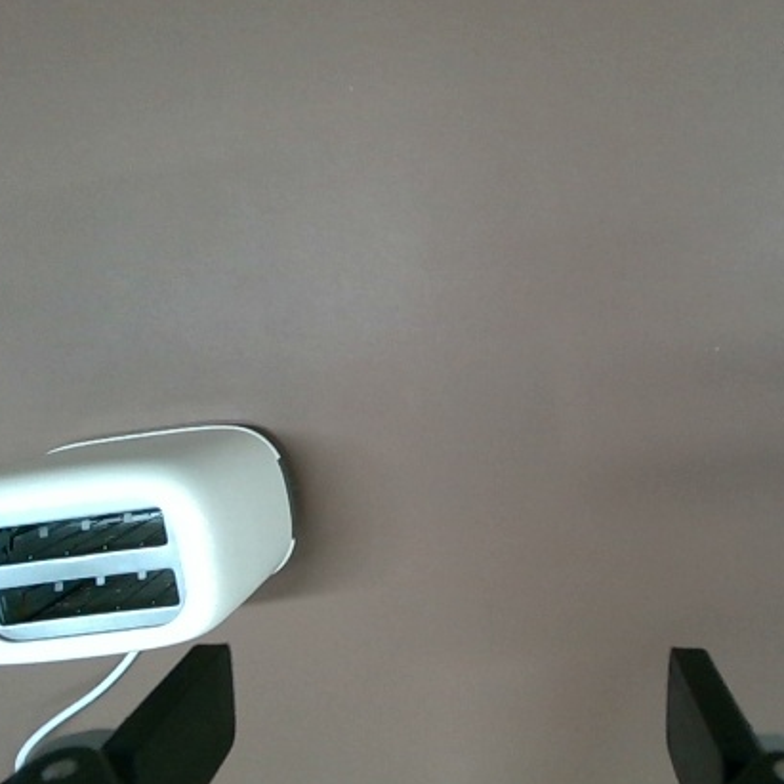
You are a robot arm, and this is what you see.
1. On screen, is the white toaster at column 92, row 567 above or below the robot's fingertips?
Above
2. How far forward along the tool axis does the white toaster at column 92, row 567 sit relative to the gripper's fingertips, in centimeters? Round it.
~34 cm
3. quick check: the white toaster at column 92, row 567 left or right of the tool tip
Left
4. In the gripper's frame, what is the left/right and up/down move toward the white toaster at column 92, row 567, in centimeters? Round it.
Left 27 cm, down 8 cm
